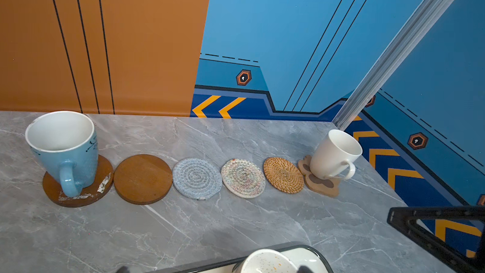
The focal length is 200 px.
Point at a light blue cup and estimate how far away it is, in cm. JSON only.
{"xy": [61, 134], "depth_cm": 32.5}
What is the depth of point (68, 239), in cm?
31.2
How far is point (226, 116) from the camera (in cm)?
64.6
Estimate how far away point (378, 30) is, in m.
0.57
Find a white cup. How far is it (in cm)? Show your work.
Location: (327, 168)
Opposite edges: (326, 178), (348, 134)
Size in pixels = sqrt((348 - 326)^2 + (178 - 134)^2) = 49 px
True size: about 11.6 cm
Depth = focal length * true size / size in pixels = 200 * 11.6 / 49 = 47.3 cm
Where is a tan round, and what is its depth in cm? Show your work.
Location: (285, 178)
Opposite edges: (263, 163), (303, 186)
Size in pixels = sqrt((303 - 263)^2 + (186 - 163)^2) = 46 px
True size: about 10.8 cm
Depth = focal length * true size / size in pixels = 200 * 10.8 / 46 = 47.0 cm
